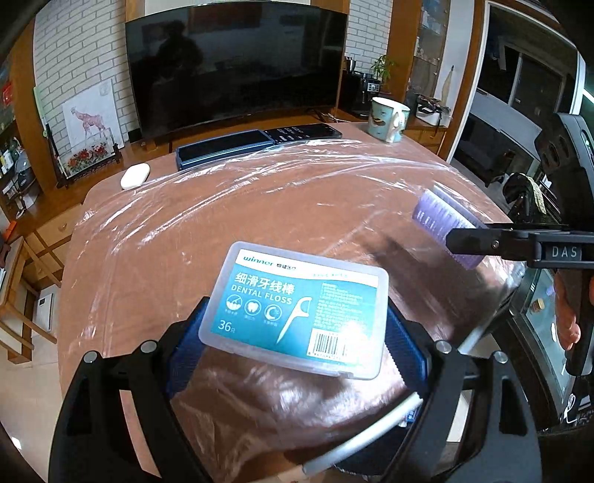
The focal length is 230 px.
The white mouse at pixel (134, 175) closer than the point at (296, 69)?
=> Yep
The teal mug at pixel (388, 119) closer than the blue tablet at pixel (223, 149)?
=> Nope
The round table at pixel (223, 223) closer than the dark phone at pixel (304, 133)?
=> Yep
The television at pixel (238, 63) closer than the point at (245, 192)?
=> Nope
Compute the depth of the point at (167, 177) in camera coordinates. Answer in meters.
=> Close to 0.289 meters.
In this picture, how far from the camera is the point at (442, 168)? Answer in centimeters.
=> It's 37.7 centimeters away.
